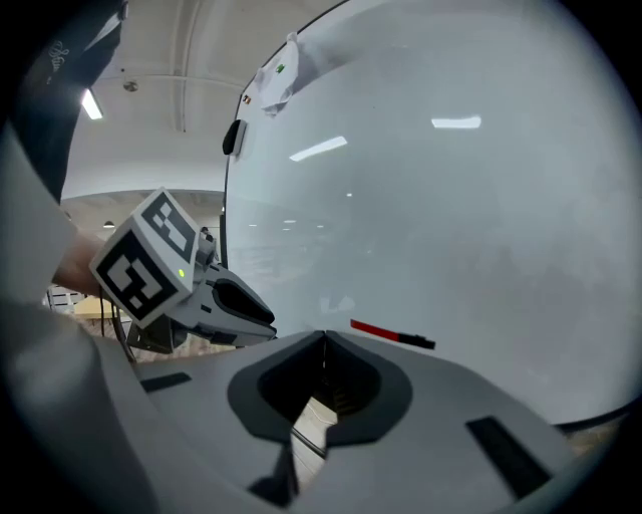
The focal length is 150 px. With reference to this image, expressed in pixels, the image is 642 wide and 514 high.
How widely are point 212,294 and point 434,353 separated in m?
0.228

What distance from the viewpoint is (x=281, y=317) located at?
273 millimetres

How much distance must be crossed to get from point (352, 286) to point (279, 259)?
0.483 ft

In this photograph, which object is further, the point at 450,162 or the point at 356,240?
the point at 356,240

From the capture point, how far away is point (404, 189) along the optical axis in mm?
122

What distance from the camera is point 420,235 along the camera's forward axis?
0.385 feet

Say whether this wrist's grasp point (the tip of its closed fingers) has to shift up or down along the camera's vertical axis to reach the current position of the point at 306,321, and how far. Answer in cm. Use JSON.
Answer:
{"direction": "down", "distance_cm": 5.0}

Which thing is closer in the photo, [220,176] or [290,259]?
[290,259]

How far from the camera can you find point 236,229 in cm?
39.9

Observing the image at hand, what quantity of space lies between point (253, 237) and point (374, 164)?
288mm

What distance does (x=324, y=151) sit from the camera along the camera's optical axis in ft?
0.581

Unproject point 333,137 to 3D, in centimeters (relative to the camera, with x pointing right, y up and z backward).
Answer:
(1.3, 15.3, -16.5)

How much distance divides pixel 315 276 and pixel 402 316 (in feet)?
0.387

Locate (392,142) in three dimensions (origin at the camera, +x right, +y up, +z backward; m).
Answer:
(0.069, 0.113, -0.121)

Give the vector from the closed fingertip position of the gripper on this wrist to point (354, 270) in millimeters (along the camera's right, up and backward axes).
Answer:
(41, 37, -57)

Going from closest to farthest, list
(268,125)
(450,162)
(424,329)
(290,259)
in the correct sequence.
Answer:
1. (450,162)
2. (424,329)
3. (290,259)
4. (268,125)

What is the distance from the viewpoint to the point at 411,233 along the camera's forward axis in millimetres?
122

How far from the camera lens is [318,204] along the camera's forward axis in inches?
7.50

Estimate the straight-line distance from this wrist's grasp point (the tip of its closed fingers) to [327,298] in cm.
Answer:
8.7

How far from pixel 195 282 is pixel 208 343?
1.825 metres

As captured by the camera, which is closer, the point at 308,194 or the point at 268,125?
the point at 308,194

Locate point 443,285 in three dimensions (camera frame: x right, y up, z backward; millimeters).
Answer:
(101, -25, -107)

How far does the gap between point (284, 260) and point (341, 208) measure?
134 mm

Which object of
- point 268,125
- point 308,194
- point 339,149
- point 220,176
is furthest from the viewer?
point 220,176

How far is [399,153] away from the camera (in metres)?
0.119

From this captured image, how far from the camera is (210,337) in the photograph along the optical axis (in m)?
0.115

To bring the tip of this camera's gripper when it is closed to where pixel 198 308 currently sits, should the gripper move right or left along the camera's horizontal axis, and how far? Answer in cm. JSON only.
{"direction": "left", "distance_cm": 10.3}
